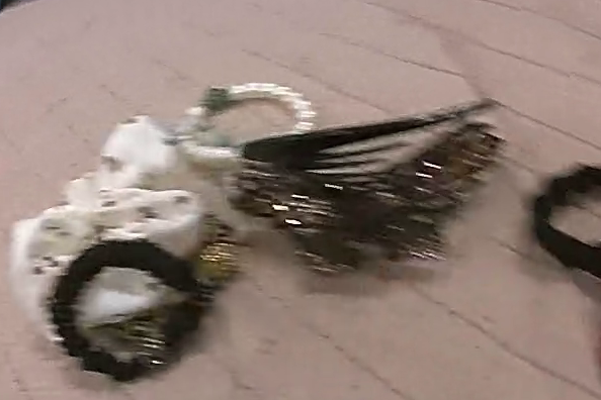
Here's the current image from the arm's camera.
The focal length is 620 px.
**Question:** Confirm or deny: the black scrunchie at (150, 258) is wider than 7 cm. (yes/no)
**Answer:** no

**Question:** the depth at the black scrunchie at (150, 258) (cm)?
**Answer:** 21.7 cm

